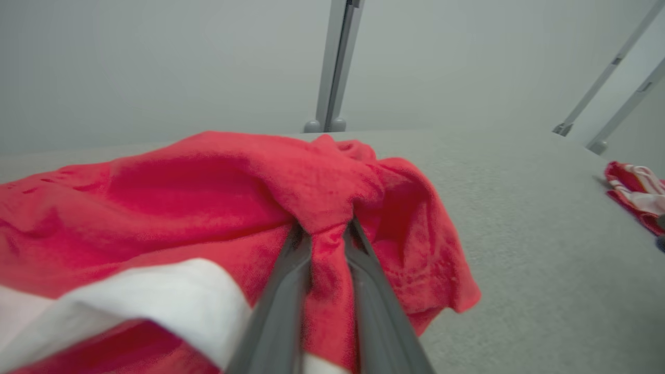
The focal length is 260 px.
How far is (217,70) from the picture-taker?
1.520ft

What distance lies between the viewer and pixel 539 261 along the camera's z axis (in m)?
0.220

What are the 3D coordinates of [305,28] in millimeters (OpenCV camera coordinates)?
(-47, -276, 454)

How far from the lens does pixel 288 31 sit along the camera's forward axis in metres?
0.451

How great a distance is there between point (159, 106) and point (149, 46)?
100mm

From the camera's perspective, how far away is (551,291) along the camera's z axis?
0.197 metres

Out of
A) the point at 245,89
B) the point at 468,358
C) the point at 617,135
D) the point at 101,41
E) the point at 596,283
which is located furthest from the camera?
the point at 617,135

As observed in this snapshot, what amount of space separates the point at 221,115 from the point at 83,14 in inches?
9.21

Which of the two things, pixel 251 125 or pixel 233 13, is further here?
pixel 251 125

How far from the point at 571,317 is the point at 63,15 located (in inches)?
26.09

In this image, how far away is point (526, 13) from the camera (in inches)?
23.17

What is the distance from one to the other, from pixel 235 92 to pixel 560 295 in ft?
1.800

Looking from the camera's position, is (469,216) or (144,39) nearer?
(469,216)

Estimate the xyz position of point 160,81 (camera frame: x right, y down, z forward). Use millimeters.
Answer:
(-295, -182, 440)

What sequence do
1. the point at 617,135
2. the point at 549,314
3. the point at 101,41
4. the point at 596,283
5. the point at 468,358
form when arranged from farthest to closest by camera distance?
the point at 617,135, the point at 101,41, the point at 596,283, the point at 549,314, the point at 468,358

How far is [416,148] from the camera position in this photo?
350mm

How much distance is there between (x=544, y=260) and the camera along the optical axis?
0.729 feet

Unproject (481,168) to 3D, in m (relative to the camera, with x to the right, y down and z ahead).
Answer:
(0.197, -0.025, 0.336)

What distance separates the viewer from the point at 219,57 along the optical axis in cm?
45.1

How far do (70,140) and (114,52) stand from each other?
175 mm

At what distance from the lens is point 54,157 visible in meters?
0.225

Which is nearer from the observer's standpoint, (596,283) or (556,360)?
(556,360)

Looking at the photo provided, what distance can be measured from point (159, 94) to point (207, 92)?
0.079 metres
